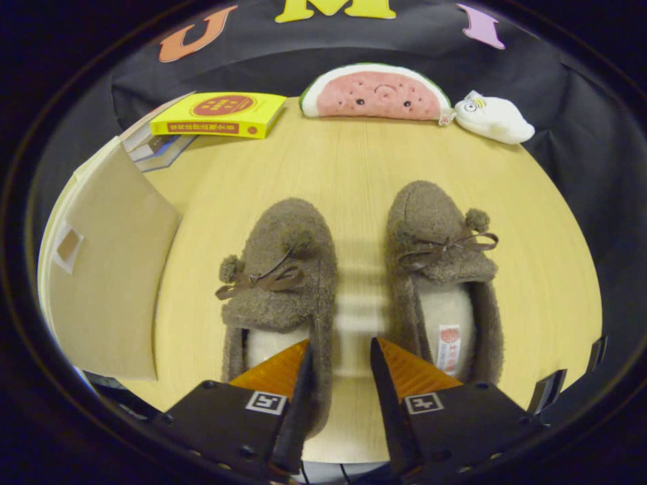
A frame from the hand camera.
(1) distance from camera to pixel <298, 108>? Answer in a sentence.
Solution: It's about 42.0 centimeters away.
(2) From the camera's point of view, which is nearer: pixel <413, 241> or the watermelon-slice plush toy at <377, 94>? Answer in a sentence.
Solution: Pixel <413, 241> is nearer the lens.
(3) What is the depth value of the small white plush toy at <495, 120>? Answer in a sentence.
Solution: I'd estimate 26.8 centimeters.
